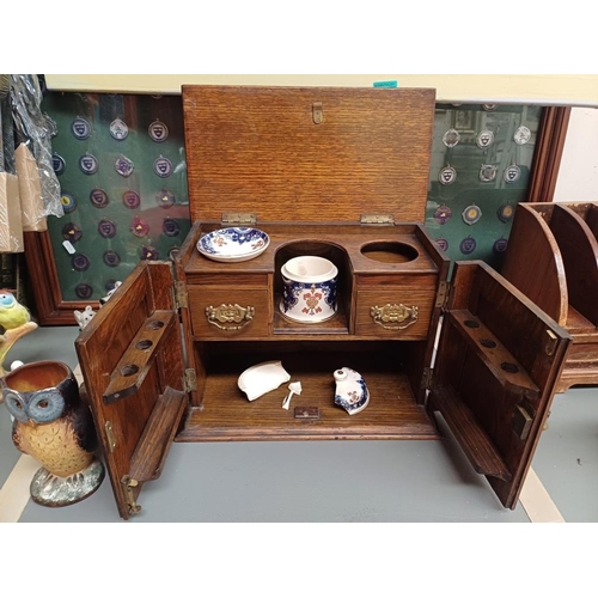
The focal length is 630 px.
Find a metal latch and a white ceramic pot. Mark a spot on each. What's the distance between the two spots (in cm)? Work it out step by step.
Metal latch: pixel (130, 494), depth ≈ 81.3 cm
White ceramic pot: pixel (309, 288), depth ≈ 91.9 cm
Difference across the image ≈ 35.2 cm
Depth difference = 91.9 - 81.3 = 10.6 cm
Distance = √(difference across the image² + depth difference²) = √(35.2² + 10.6²) = 36.8 cm
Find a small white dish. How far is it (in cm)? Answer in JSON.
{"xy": [233, 244], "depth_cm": 95.1}
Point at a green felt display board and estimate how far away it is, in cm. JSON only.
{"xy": [168, 200], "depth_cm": 116.0}
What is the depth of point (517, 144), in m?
1.132
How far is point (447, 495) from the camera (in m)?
0.862
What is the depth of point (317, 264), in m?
0.999
